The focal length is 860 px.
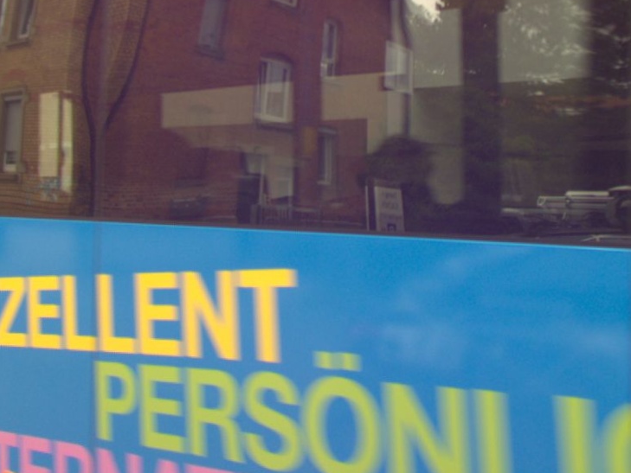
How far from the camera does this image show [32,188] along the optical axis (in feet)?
10.2

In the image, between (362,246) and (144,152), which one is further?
(362,246)

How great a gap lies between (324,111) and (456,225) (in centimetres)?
266

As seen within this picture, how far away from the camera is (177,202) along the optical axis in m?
3.53

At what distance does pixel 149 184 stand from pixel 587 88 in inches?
80.9

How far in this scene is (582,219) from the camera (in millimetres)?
2115

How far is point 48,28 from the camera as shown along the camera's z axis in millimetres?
3060

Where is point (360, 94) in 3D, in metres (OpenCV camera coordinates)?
(0.10, -0.32, 1.95)

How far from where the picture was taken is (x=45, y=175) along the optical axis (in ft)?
10.2

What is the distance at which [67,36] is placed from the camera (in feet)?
10.3

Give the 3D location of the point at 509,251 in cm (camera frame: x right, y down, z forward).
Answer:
(87, 6, 394)

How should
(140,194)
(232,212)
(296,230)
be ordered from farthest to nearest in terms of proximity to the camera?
(232,212)
(296,230)
(140,194)

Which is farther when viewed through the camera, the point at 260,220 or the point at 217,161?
the point at 260,220

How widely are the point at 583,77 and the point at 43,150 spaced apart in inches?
80.9

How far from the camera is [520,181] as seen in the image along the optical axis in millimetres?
4155

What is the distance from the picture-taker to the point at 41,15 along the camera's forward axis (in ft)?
10.0

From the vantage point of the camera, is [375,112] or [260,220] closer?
[375,112]

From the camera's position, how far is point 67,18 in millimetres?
2700

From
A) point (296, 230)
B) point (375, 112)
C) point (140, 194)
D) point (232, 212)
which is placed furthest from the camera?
point (232, 212)

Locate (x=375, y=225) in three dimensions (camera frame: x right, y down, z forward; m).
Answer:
(0.27, -0.06, 4.06)

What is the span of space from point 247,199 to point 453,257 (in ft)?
3.60

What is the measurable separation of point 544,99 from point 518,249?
6.91ft

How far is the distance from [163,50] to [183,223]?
70 centimetres
